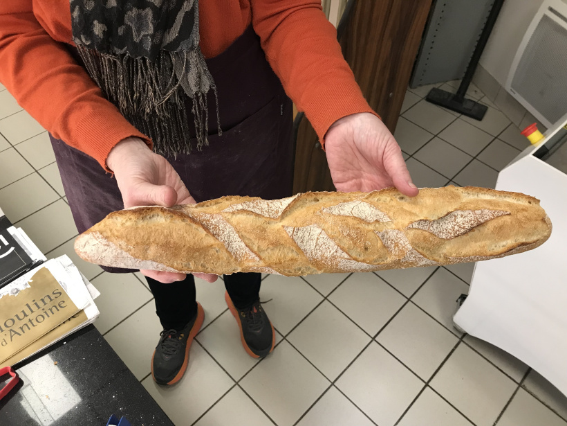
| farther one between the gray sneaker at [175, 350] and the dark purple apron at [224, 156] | gray sneaker |
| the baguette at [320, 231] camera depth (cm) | 61.5 |
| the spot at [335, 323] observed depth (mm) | 1131 |
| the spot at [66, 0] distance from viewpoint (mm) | 536 |
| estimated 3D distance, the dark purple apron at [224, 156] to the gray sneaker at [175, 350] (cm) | 51.6 |
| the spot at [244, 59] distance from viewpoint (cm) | 64.3 |
